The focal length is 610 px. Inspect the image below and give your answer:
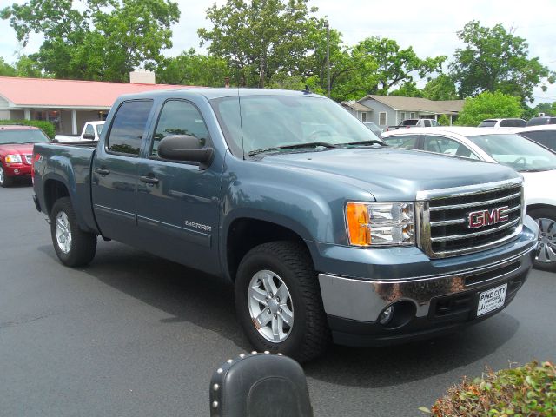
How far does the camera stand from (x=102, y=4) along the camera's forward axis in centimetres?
5541

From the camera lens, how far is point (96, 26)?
5259 cm

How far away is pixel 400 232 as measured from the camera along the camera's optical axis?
3.72 meters

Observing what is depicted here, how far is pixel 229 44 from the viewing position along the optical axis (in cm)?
5091

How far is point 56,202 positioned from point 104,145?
143 centimetres

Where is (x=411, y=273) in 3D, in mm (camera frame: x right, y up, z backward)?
(796, -386, -3643)

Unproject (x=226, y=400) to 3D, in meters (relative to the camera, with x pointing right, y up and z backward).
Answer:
(-0.17, -0.62, -1.98)

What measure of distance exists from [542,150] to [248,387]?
6.86 metres

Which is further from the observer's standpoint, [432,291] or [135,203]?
[135,203]

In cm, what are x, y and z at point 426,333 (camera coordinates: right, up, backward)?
(95, -79, -388)

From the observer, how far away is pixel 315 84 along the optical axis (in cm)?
5194

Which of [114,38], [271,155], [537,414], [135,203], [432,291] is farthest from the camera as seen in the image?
[114,38]

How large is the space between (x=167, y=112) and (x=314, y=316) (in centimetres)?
254

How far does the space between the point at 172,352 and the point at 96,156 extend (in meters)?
2.52

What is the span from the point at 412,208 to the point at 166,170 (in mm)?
2301

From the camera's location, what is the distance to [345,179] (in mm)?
3934

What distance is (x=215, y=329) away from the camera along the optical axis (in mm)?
5105

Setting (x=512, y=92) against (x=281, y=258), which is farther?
(x=512, y=92)

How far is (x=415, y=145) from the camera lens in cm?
815

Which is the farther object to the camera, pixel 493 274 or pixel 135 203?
pixel 135 203

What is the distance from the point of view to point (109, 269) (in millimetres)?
7180

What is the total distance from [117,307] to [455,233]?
3.31m

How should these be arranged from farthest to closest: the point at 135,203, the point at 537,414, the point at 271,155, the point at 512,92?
the point at 512,92 > the point at 135,203 > the point at 271,155 > the point at 537,414
